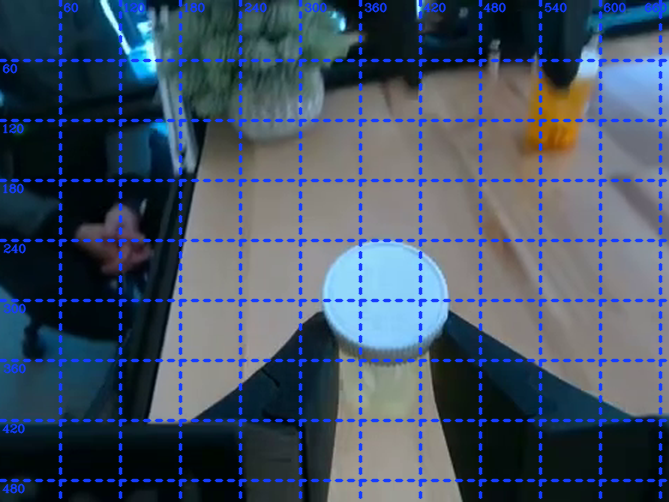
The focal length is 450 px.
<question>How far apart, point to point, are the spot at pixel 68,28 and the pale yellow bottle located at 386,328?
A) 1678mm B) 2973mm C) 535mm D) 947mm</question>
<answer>D</answer>
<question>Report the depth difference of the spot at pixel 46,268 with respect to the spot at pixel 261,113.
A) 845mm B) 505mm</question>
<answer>B</answer>
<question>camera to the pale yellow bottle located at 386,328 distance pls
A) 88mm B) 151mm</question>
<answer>A</answer>
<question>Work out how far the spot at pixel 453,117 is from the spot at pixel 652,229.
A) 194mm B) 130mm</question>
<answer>A</answer>
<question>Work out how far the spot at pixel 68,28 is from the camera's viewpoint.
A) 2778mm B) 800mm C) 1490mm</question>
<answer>B</answer>
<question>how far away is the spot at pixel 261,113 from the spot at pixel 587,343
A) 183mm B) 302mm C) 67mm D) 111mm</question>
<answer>B</answer>
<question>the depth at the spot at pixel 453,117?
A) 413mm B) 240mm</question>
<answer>A</answer>
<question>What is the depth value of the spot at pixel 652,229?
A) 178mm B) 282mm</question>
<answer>B</answer>
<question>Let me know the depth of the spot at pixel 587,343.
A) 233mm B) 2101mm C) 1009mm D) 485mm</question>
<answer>A</answer>
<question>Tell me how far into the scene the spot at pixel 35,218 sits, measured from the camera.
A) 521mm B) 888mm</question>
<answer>B</answer>
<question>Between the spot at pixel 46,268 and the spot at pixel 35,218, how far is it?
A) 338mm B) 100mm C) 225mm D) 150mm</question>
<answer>B</answer>
